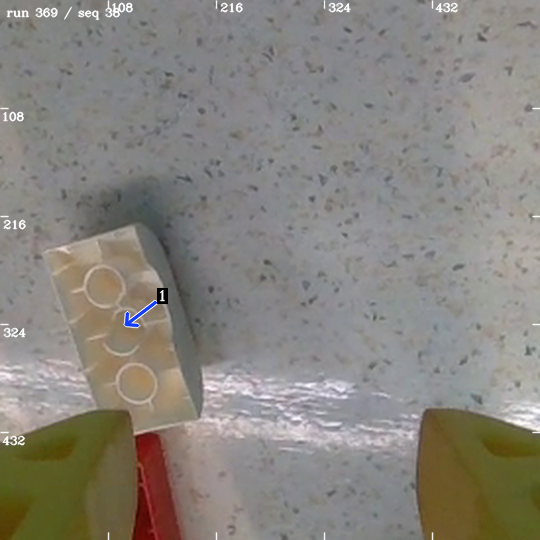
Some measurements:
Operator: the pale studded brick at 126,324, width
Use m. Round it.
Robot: Around 0.04 meters, I'd say.
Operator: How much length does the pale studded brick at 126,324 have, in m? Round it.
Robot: I'd say 0.06 meters.
